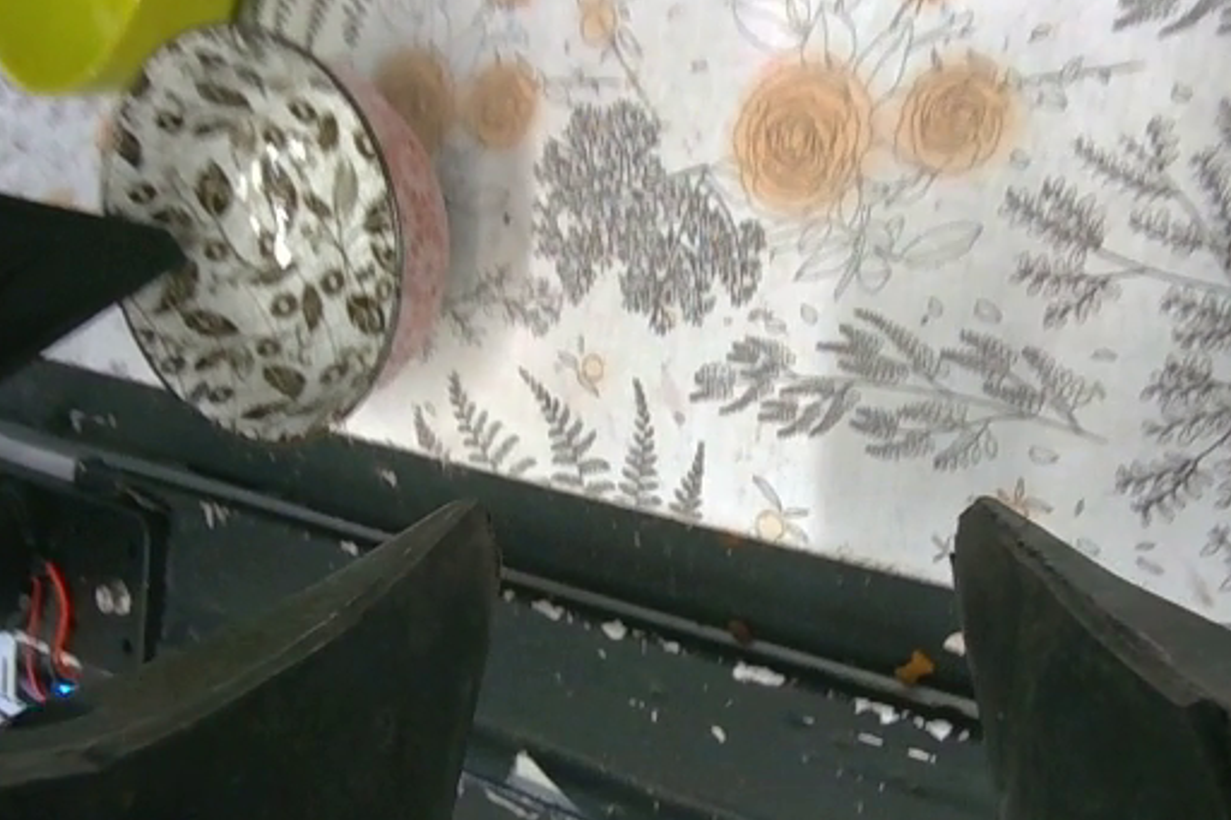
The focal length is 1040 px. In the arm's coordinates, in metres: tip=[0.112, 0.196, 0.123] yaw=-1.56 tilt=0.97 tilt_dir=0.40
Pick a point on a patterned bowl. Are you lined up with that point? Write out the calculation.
Patterned bowl: at (263, 157)
Spot straight below the gripper: (972, 466)
Error right in the image ≈ -0.205 m
Error up in the image ≈ 0.091 m
Image right, in the arm's axes = (cos(yaw), sin(yaw)) = (cos(-1.56), sin(-1.56)) = (0.011, -1.000)
Image up, in the arm's axes = (-sin(yaw), cos(yaw)) = (1.000, 0.011)
Move = error right · image right + error up · image up = -0.205 · (0.011, -1.000) + 0.091 · (1.000, 0.011) = (0.089, 0.206) m
Target = tip + move = (0.112, 0.196) + (0.089, 0.206) = (0.201, 0.402) m
Length of the move = √(0.089² + 0.206²) = 0.224 m
Lined up (within 0.02 m)? 0.224 ≥ 0.02, so no
